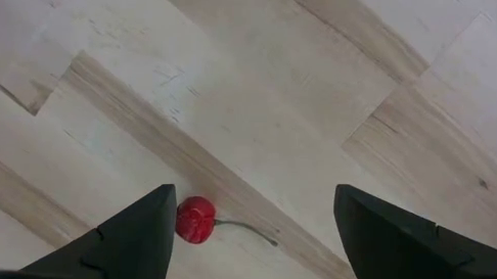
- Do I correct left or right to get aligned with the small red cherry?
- left
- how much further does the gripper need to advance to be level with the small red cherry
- 1.6 inches
